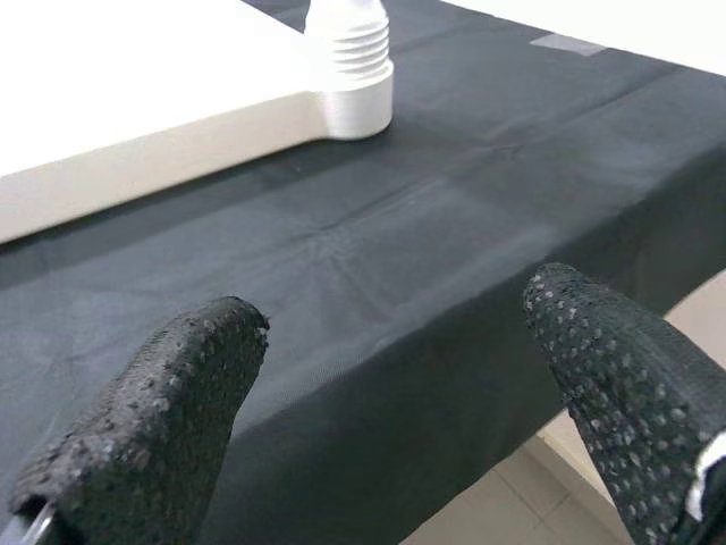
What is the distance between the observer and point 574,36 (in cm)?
42.7

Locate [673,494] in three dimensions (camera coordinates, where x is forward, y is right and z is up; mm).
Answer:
(61, 41, -30)

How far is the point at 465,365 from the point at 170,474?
0.159m

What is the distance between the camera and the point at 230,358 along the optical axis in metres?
0.083

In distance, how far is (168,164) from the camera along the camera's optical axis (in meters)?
0.266

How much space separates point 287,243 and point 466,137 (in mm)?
145

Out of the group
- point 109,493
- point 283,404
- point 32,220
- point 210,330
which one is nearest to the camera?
point 109,493

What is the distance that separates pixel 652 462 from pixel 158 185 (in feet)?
0.896

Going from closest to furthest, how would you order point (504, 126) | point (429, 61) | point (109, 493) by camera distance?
1. point (109, 493)
2. point (504, 126)
3. point (429, 61)

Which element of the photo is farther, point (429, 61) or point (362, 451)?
point (429, 61)

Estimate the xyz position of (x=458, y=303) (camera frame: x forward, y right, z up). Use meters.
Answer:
(0.197, 0.040, -0.014)

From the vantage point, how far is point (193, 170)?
0.904 ft

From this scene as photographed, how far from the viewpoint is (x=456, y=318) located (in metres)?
0.196

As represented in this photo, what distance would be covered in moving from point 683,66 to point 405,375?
366 millimetres

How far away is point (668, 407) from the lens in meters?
0.061

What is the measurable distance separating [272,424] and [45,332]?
0.371 feet

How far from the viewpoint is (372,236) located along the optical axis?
0.231 meters

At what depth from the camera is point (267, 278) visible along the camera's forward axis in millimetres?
212

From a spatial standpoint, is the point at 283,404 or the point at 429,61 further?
the point at 429,61

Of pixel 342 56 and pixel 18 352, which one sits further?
pixel 342 56

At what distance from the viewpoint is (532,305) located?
94 mm

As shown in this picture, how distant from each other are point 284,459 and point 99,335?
0.317 feet

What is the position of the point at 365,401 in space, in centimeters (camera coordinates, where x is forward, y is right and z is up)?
(18.0, 0.0, -5.0)
